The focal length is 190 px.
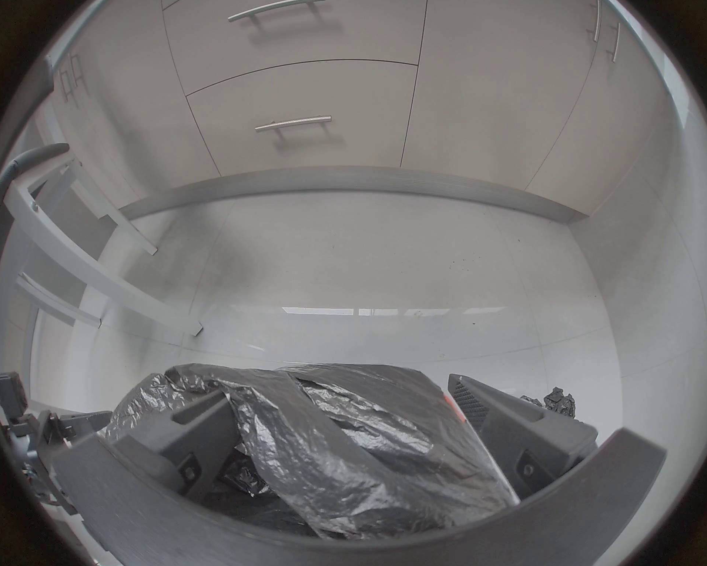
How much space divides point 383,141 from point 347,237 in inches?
8.99

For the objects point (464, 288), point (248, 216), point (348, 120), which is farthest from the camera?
point (248, 216)

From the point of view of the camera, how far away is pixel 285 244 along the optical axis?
0.43 metres

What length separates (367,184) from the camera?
50.5 cm

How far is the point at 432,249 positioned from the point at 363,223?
0.18 metres

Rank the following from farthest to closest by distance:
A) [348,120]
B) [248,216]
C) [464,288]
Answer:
[248,216] → [464,288] → [348,120]

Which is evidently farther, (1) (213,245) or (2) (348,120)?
(1) (213,245)

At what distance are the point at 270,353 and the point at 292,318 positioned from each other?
0.08 metres

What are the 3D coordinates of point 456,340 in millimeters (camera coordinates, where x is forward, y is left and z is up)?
(332, -198, -110)

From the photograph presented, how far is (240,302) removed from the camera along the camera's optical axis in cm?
36.1

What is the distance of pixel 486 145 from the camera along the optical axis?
314mm

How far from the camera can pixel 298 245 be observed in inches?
16.91

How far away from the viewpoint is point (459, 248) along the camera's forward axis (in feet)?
1.42

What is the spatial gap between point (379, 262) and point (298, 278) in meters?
0.18

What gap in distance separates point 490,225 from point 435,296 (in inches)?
12.97

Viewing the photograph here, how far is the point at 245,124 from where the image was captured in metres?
0.30

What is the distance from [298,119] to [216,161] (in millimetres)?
242

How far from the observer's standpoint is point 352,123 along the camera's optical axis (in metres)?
0.31

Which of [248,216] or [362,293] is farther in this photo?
[248,216]

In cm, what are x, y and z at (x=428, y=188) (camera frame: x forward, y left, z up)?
(50.2, -21.7, 27.5)

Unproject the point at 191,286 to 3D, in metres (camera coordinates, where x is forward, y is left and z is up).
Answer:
(0.375, 0.389, -0.007)

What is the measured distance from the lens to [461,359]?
1.035 feet

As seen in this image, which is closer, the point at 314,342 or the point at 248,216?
the point at 314,342
